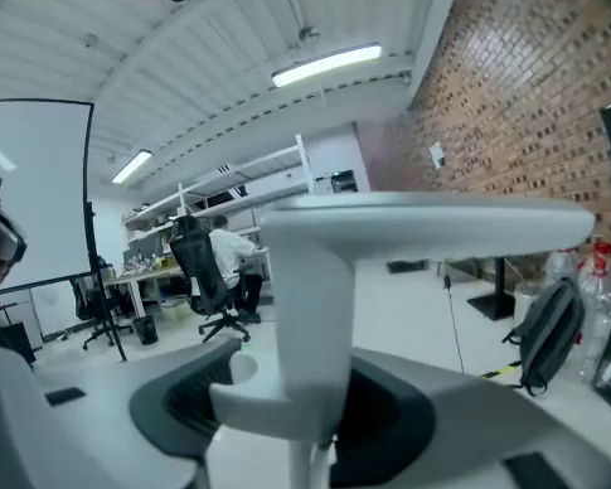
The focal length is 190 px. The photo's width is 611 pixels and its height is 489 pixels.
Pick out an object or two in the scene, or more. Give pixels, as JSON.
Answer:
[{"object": "handle", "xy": [309, 342]}]

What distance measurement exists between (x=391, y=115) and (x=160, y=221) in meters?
4.917

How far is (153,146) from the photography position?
2.474m

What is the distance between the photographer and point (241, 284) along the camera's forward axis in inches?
63.59

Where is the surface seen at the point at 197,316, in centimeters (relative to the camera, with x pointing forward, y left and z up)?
(219.9, 143.0, -98.1)

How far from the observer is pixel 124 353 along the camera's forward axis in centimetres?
56.2

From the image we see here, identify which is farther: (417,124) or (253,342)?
(417,124)

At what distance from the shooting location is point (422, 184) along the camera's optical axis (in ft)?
9.594

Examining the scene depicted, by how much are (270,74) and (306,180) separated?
4.877 ft

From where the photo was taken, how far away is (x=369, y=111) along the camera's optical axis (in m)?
2.542

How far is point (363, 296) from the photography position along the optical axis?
2130 millimetres

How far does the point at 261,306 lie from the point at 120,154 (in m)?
3.520

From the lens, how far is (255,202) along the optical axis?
103.00 inches

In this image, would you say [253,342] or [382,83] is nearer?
[253,342]

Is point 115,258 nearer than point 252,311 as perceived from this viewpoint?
No

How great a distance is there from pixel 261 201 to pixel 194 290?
1647mm

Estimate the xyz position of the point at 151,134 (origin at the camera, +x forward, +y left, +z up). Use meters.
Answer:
(2.165, 2.355, 1.769)

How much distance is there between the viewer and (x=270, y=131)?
2791 millimetres
